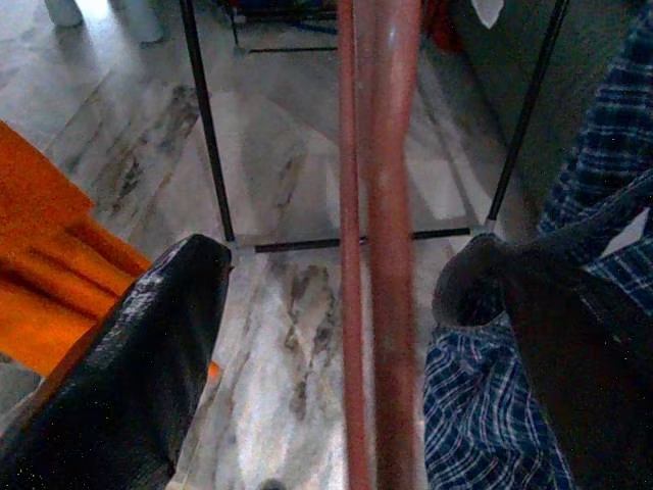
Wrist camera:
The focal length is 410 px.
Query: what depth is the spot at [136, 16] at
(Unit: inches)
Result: The depth is 43 in.
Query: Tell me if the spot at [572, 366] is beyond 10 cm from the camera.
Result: no
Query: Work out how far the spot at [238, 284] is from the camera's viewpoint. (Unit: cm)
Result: That's 83 cm.
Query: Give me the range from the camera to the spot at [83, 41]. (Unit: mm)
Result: It's about 1139 mm away.
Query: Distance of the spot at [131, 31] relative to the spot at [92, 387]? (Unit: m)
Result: The distance is about 1.38 m.
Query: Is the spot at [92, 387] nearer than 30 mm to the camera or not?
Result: no
